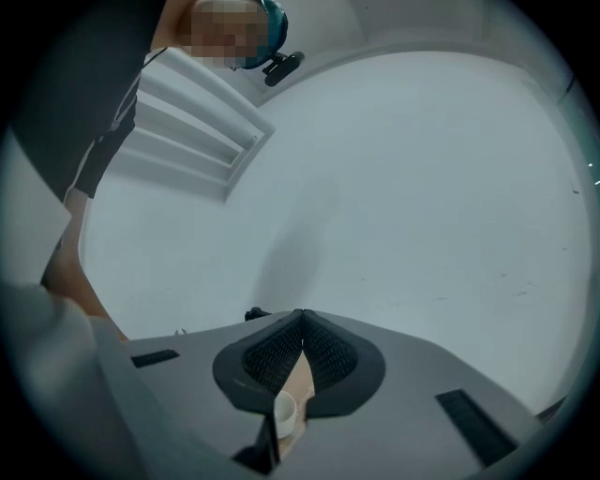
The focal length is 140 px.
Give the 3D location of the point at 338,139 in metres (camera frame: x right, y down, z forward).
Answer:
(0.187, -0.492, 0.605)

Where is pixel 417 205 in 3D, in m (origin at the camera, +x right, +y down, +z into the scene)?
(0.412, -0.116, 0.412)

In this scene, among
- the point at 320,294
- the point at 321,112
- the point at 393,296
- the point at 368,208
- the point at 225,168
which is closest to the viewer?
the point at 393,296

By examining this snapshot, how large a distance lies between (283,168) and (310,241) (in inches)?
18.58

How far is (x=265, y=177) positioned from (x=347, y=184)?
530mm

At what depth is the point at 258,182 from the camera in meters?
0.879

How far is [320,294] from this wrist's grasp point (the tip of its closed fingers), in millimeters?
506

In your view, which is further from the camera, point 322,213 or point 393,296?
point 322,213

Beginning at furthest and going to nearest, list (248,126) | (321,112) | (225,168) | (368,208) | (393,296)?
(225,168) > (248,126) > (321,112) > (368,208) > (393,296)

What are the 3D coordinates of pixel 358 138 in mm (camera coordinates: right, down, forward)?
(267, -467, 551)

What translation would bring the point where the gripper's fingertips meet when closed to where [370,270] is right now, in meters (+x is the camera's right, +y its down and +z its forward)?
(0.261, 0.063, 0.373)

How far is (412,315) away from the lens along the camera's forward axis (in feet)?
1.240

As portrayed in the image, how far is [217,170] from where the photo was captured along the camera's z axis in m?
1.077

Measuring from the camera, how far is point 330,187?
0.604 meters

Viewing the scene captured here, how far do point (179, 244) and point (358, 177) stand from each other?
1151mm

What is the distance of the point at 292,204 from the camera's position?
70.5cm

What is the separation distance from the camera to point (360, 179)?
0.535 meters

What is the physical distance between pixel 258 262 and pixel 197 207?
26.72 inches

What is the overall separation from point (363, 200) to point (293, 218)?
331 mm

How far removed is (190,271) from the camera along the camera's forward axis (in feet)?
2.797

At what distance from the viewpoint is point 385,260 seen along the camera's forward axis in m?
0.456

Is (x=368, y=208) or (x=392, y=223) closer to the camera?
(x=392, y=223)

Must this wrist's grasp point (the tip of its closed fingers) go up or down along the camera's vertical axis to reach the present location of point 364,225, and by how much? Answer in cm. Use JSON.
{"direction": "up", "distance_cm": 10.3}

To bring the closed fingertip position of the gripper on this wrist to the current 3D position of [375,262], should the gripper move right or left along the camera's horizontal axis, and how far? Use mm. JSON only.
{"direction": "right", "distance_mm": 275}

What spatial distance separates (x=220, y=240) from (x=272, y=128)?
939 mm

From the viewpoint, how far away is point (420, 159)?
0.408m

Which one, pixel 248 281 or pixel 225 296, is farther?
pixel 225 296
